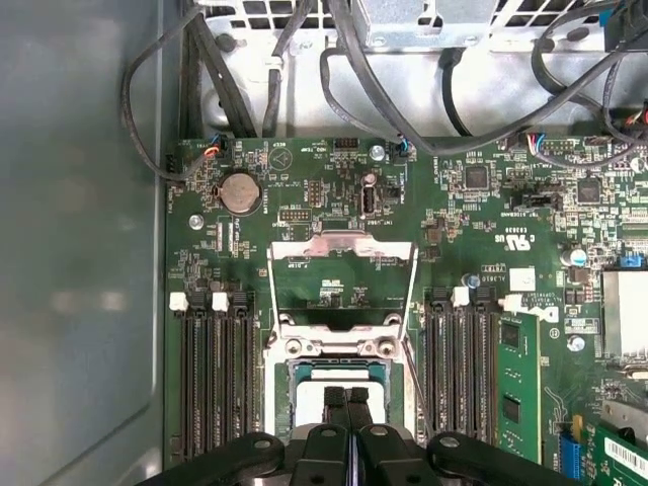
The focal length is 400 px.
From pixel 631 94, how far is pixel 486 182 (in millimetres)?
101

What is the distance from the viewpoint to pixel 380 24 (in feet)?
0.427

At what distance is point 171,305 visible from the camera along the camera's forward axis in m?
0.191

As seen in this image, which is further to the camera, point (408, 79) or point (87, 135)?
point (408, 79)

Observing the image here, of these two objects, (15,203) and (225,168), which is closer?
(15,203)

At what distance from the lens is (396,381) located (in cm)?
20.3

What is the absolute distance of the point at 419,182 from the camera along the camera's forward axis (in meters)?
0.209

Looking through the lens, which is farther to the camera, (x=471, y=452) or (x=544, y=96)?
(x=544, y=96)

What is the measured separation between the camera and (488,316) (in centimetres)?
19.9

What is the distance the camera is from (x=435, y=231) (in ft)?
0.677

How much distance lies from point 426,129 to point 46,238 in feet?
0.609

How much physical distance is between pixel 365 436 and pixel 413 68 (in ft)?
0.640

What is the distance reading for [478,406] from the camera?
200 millimetres

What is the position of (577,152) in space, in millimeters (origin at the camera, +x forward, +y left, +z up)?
(209, -134, 50)

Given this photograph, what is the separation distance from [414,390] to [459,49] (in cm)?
18.0

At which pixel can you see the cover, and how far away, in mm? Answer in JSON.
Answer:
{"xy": [344, 244], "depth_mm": 203}

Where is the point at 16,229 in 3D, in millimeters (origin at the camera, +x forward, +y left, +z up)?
(112, 86, 5)

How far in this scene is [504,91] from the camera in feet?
0.734
